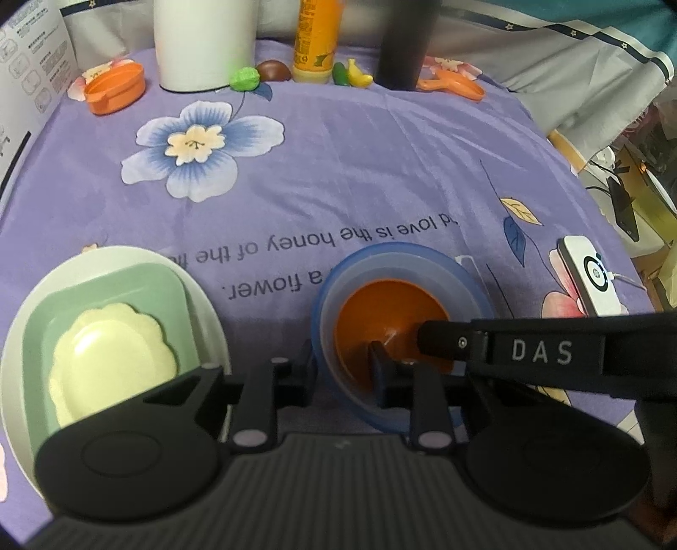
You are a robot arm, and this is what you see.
Which is the more distant of the small orange bowl located at <381, 313> and the purple floral cloth located at <381, 140>?
A: the small orange bowl
B: the purple floral cloth
=> B
how far apart the purple floral cloth located at <381, 140> and the small orange bowl located at <381, 313>
A: 14.2 cm
B: 22.6 cm
=> B
Guess how far the white jug located at <203, 42> is from the lens.
A: 43.9 cm
B: 17.5 cm
C: 69.7 cm
D: 27.7 cm
=> D
